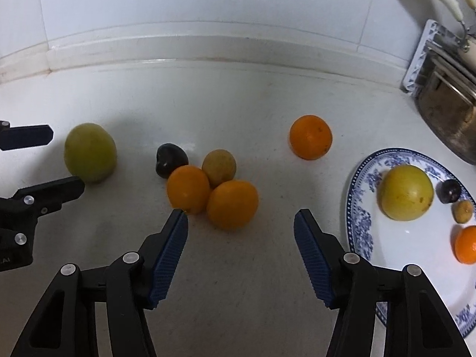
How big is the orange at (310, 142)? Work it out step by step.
True size ≈ 4.0 cm
Edge pixels: (310, 115), (310, 160)
Apparent size = 160 - 115 = 45 px
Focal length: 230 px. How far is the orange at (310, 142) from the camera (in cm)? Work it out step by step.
Depth = focal length × true size / apparent size = 230 × 4.0 / 45 = 20.4 cm
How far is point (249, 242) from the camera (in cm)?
14.6
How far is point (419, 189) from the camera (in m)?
0.133
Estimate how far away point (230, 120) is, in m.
0.235
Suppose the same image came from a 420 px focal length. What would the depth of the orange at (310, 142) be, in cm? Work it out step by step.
Depth = focal length × true size / apparent size = 420 × 4.0 / 45 = 37.3 cm
